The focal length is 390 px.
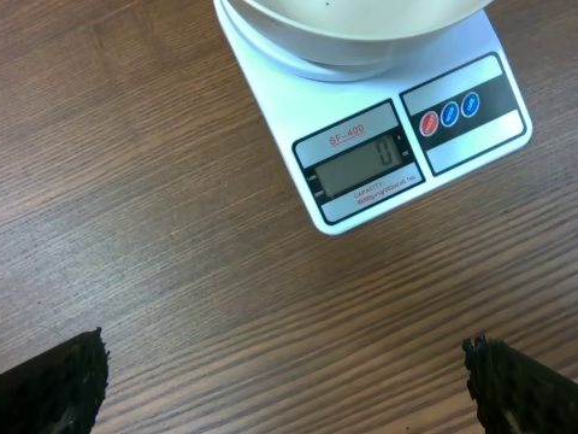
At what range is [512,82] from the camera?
0.238 meters

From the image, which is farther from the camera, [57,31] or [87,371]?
[57,31]

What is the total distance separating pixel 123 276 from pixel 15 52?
16.5cm

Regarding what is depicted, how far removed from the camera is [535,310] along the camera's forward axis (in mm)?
253

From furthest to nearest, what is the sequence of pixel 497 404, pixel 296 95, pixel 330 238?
pixel 330 238, pixel 296 95, pixel 497 404

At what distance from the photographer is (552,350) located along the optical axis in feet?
0.828

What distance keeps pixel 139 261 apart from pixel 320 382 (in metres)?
0.141

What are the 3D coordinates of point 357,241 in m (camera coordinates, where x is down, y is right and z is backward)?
(0.016, 0.045, -0.255)

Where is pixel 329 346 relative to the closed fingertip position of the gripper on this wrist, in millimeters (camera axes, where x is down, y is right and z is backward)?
(50, 25, -157)

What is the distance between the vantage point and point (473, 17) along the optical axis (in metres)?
0.237

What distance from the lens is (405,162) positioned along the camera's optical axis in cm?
23.9

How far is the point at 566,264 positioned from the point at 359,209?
0.486 ft

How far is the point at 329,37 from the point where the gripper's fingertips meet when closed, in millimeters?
123

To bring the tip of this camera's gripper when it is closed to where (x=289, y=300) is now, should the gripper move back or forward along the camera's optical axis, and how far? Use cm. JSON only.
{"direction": "forward", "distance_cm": 15.8}

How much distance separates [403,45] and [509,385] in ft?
0.448

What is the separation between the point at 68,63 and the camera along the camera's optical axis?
26.0cm

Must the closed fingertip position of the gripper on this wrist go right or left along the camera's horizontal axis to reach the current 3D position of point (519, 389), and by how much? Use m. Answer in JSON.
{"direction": "right", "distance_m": 0.046}

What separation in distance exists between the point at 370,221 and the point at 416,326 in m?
0.075

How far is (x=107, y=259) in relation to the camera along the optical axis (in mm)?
254

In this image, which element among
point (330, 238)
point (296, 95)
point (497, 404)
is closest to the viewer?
point (497, 404)

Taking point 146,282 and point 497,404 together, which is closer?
point 497,404

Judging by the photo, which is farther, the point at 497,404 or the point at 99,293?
the point at 99,293

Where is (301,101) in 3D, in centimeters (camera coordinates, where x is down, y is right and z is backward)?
(-6.9, 0.8, -23.5)

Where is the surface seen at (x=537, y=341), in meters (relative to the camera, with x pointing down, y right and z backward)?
(0.083, 0.165, -0.252)

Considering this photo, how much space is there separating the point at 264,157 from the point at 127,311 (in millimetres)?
133

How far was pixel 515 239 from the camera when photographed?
0.837 feet

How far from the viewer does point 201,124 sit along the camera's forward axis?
25.8 centimetres
